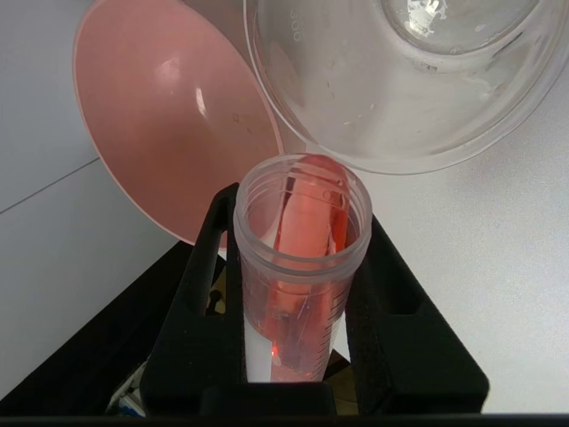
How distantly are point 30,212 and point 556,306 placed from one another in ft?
1.433

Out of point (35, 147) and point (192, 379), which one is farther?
point (35, 147)

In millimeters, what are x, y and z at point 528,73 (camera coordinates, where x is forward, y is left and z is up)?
(178, -109, 63)

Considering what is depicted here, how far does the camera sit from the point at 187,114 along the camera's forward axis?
0.892 feet

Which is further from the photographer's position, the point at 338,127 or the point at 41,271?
the point at 41,271

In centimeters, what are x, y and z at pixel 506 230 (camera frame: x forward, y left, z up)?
(22.5, -12.5, -1.0)

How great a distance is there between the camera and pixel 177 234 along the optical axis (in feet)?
0.827

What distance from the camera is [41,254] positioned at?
423mm

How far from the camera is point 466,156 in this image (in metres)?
0.212

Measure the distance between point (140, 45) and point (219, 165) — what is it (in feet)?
0.312

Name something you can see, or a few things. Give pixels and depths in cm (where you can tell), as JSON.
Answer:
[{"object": "clear beaker", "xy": [414, 89]}, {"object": "pink bowl", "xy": [171, 119], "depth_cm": 26.9}]

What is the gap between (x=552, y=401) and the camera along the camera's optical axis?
0.277m

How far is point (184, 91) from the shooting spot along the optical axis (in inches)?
10.34

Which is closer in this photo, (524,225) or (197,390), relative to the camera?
(197,390)

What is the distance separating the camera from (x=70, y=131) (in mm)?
339

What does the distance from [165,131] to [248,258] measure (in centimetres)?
20.6

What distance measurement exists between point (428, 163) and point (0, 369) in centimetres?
62.6

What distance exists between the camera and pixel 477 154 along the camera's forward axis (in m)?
0.209
